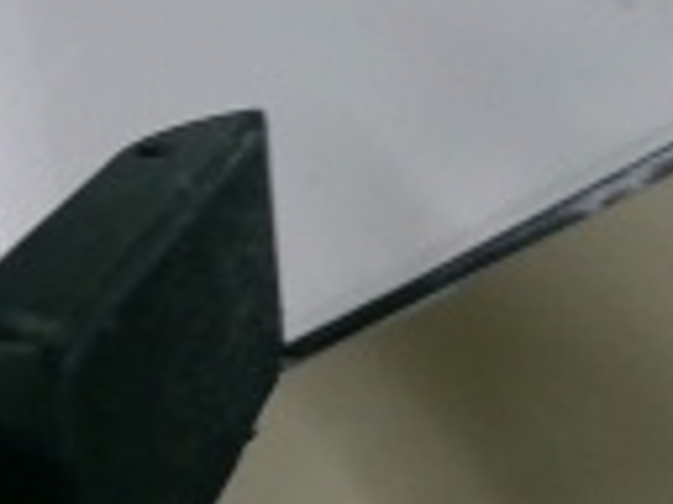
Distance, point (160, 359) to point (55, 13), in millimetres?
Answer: 128 millimetres
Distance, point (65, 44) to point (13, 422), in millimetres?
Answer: 131 millimetres
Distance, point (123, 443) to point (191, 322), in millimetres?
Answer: 11 millimetres
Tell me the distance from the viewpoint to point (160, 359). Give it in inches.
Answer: 3.2 inches
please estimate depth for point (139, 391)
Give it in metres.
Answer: 0.080 metres
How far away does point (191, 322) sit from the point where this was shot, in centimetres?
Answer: 8.7 centimetres
